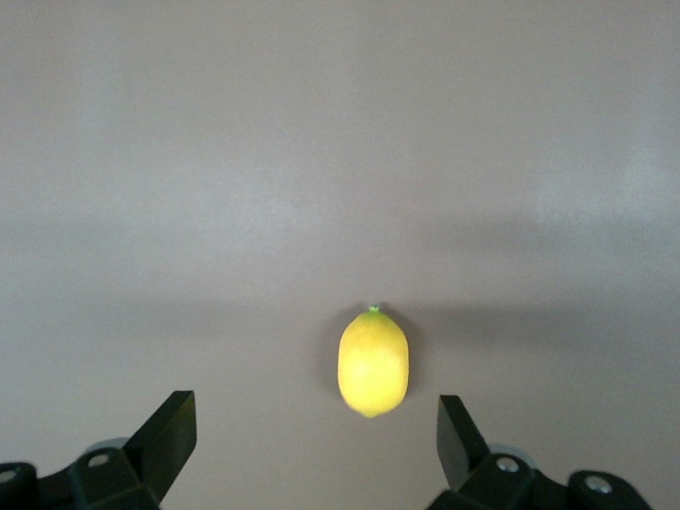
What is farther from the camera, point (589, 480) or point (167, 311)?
point (167, 311)

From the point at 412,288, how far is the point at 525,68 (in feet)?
0.702

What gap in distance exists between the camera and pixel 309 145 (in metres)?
0.376

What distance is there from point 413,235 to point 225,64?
0.234 m

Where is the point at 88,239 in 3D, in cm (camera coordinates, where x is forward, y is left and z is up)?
(40.7, 25.3, 2.0)

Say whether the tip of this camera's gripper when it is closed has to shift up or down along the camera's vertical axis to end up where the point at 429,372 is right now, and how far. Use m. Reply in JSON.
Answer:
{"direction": "down", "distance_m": 0.043}

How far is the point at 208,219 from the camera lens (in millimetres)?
392

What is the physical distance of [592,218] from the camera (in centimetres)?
35.7

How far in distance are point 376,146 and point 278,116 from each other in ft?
0.308

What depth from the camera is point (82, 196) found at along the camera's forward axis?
0.403 meters

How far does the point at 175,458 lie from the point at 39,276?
38.4 cm

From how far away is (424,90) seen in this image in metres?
0.362

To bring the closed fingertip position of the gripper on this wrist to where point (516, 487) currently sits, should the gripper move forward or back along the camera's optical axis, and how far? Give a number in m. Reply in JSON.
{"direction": "back", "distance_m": 0.068}

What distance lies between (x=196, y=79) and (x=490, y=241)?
0.309 meters

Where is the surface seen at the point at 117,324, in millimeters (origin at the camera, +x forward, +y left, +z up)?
(412, 228, -65)

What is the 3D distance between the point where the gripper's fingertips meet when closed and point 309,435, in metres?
0.263

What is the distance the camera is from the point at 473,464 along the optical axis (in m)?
0.113

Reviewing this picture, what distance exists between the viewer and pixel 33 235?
0.412m

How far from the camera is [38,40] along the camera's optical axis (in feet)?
1.289

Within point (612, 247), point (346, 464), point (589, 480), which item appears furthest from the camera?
point (346, 464)

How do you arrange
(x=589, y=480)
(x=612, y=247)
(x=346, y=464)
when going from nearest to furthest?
(x=589, y=480) → (x=612, y=247) → (x=346, y=464)

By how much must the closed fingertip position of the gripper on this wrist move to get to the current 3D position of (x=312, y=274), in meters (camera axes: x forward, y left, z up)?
(0.223, 0.018, 0.048)

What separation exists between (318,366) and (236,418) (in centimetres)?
10.0

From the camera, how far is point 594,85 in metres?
0.347

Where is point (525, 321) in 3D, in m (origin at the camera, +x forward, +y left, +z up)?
(0.371, -0.165, -0.056)

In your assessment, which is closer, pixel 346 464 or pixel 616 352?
pixel 616 352

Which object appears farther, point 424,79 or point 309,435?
point 309,435
